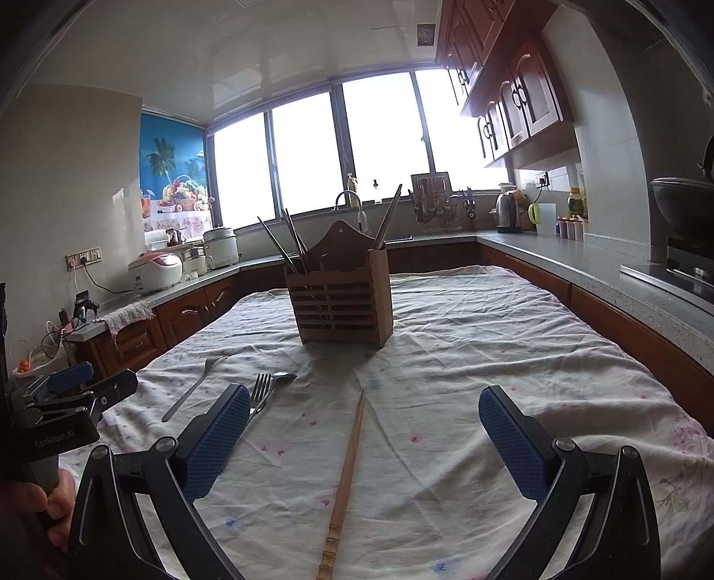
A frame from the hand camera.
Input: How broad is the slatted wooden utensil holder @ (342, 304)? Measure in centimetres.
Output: 15.7 centimetres
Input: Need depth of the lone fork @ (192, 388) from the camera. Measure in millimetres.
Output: 326 millimetres
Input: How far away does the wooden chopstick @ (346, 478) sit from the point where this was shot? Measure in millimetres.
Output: 178 millimetres
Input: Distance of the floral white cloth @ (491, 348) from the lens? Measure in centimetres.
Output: 32.7 centimetres
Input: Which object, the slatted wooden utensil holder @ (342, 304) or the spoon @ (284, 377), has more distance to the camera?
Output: the slatted wooden utensil holder
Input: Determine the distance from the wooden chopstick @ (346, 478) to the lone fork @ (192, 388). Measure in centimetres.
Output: 27.5 centimetres
